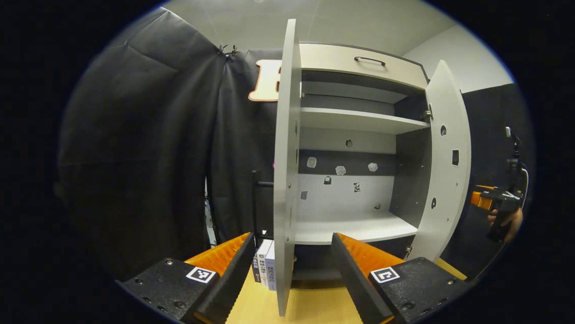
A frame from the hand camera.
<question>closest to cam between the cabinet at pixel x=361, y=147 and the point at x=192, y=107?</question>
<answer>The point at x=192, y=107.</answer>
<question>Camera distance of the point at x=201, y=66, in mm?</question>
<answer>It's about 557mm away.</answer>
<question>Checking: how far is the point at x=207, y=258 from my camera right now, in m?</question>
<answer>Roughly 0.085m.</answer>
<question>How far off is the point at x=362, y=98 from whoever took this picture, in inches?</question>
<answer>It's roughly 25.7in from the lens.</answer>
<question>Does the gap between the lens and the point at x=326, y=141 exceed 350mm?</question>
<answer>yes</answer>
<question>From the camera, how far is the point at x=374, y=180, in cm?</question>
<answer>67.6cm, roughly.</answer>
